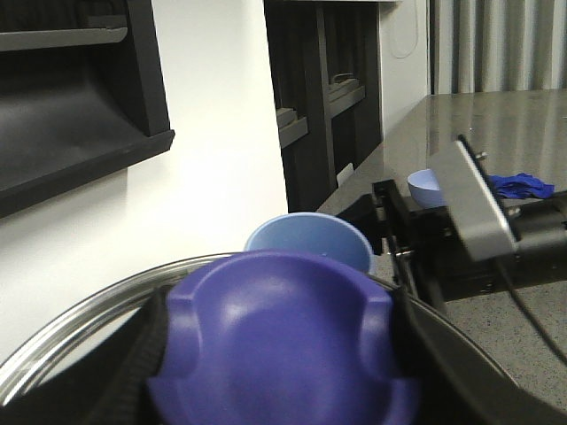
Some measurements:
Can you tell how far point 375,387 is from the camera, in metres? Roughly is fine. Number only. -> 0.09
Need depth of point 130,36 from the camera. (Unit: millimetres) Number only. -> 425
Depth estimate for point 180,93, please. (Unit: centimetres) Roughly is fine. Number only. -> 59
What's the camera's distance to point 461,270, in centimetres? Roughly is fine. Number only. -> 29
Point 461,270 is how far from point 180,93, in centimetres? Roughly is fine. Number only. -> 43
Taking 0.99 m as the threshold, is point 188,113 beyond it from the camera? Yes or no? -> no
